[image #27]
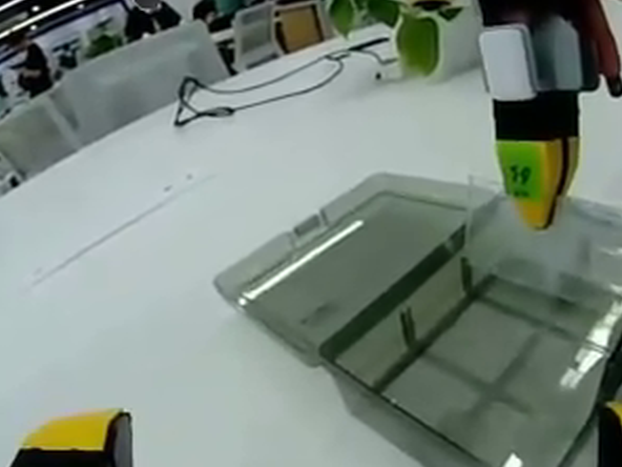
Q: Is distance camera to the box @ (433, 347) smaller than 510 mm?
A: Yes.
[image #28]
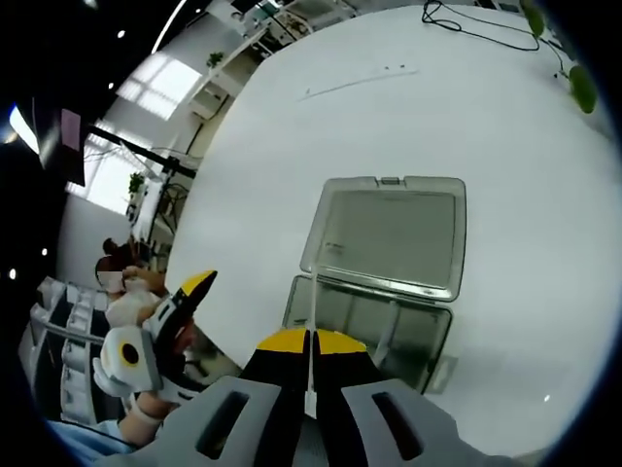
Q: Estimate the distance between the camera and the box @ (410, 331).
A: 176 mm.
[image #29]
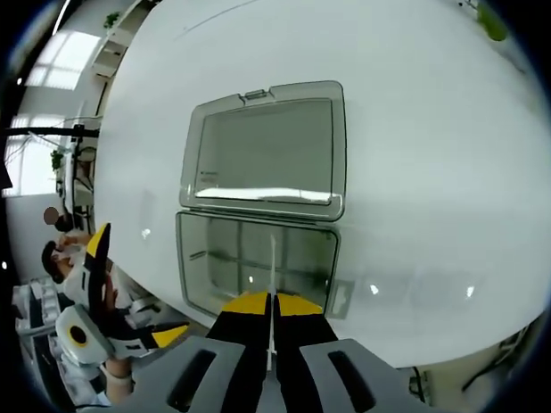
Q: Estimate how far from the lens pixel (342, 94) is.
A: 126 mm.
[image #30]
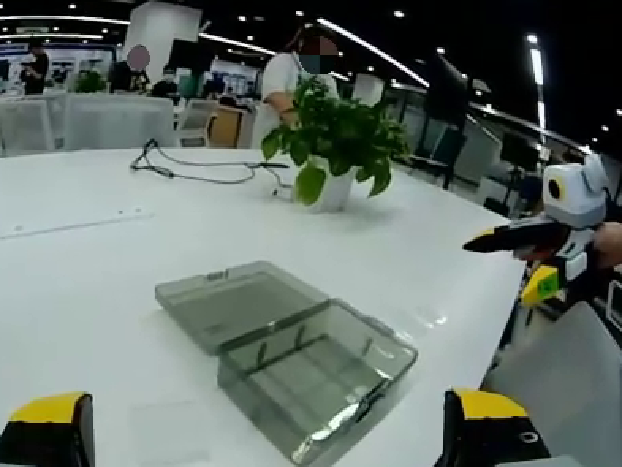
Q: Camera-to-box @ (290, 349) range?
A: 330 mm.
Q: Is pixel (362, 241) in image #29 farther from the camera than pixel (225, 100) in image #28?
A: No.
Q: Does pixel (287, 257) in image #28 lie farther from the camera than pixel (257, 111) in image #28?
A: No.
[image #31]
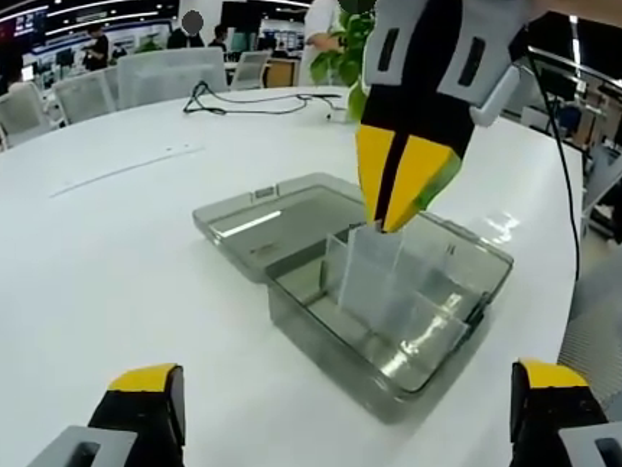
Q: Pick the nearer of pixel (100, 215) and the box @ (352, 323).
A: The box @ (352, 323).
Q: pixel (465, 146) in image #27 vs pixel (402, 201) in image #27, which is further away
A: Pixel (465, 146) in image #27.
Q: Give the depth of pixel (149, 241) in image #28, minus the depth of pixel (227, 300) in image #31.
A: 368 mm.
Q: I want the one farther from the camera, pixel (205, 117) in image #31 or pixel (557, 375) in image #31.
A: Pixel (205, 117) in image #31.
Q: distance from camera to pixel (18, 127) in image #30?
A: 1170 mm.
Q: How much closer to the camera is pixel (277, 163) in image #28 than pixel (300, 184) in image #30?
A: 389 mm.
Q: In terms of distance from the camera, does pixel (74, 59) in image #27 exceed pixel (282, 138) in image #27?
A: Yes.
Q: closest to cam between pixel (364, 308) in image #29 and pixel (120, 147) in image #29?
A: Pixel (364, 308) in image #29.
